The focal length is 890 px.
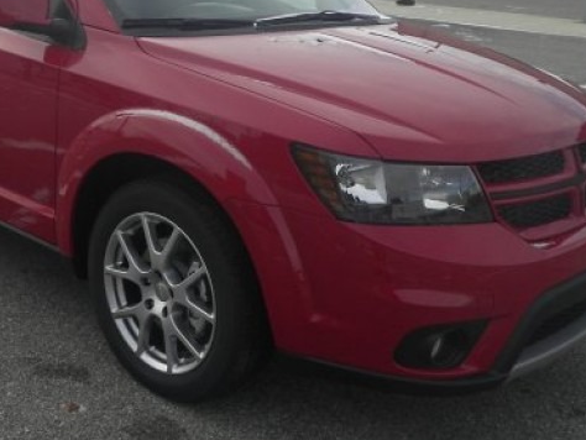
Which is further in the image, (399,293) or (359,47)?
(359,47)

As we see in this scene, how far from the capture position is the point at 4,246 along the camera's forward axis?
4.36 meters

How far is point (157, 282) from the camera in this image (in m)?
3.02

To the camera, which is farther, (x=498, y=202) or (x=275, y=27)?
(x=275, y=27)

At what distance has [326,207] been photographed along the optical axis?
256 cm

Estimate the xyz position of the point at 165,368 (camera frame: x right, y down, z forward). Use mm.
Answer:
(-443, 512, 3077)

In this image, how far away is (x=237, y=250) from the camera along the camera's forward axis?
277 cm

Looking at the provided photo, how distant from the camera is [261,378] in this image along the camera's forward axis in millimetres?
3316

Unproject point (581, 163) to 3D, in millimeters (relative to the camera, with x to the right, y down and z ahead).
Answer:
(921, -187, 3010)

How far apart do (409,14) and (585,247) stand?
14.8 m

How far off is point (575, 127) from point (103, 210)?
5.26 feet

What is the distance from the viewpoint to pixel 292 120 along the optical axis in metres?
2.62

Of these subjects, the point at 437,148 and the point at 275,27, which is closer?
the point at 437,148

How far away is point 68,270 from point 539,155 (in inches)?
89.9

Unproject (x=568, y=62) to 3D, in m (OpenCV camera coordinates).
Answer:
(3.51, -2.05, 11.91)

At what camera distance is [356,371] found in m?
2.68

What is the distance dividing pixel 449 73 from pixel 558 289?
0.82 metres

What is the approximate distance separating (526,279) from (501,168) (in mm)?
328

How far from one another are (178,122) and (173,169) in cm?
18

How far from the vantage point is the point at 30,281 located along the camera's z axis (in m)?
3.99

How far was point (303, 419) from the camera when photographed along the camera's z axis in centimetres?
308
